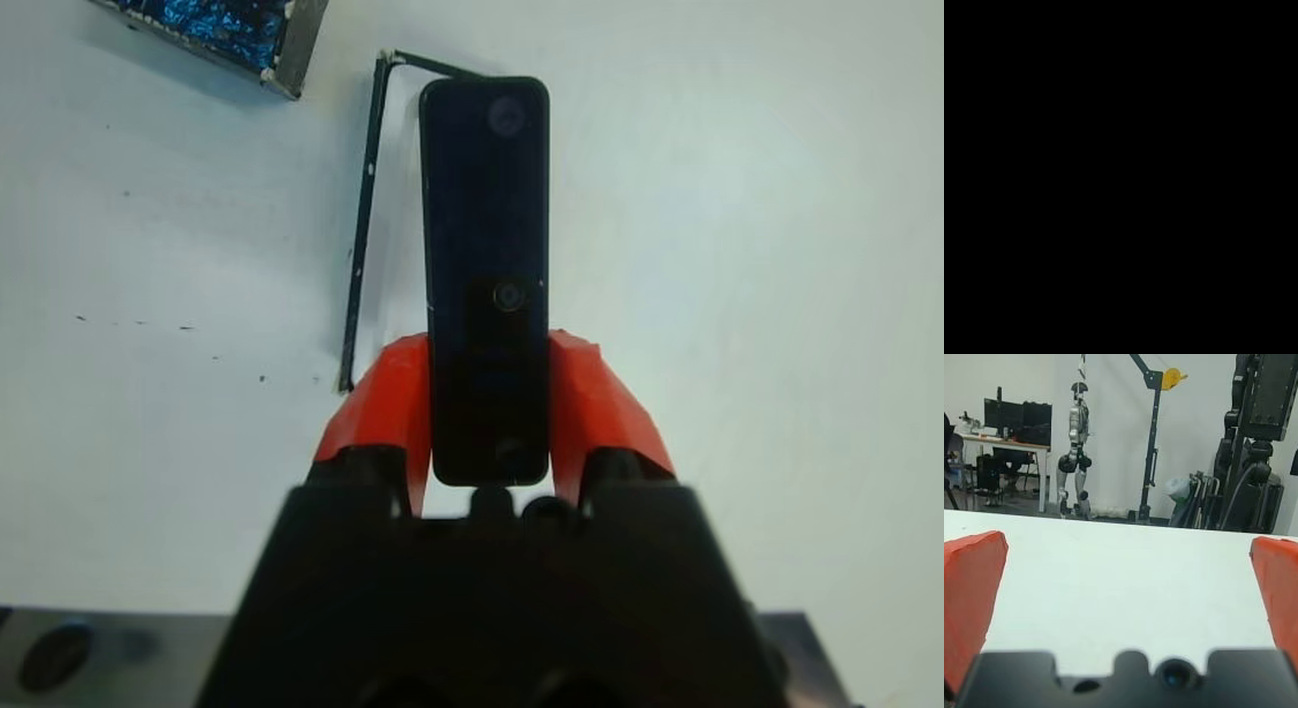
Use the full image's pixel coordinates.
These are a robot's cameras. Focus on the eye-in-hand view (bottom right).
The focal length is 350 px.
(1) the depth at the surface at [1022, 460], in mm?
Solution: 3257 mm
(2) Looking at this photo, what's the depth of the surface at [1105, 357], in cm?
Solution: 282.6 cm
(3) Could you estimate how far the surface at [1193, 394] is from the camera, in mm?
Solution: 2904 mm
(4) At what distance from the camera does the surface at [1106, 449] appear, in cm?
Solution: 298.6 cm
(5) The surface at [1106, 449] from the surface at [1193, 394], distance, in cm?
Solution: 80.5 cm
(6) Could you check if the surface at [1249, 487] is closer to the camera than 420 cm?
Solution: yes
